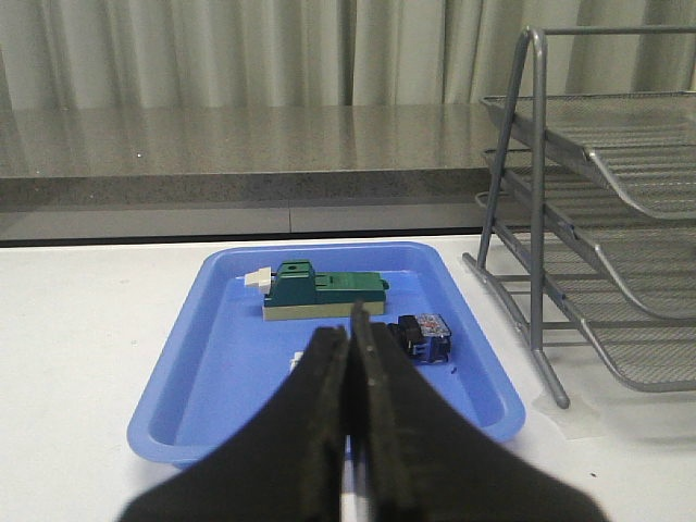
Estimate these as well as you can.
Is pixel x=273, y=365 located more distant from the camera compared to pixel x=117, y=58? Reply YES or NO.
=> NO
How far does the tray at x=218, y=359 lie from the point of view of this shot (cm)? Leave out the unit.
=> 46.8
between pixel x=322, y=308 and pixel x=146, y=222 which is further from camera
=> pixel x=146, y=222
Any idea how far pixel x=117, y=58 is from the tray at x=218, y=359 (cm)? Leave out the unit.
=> 104.8
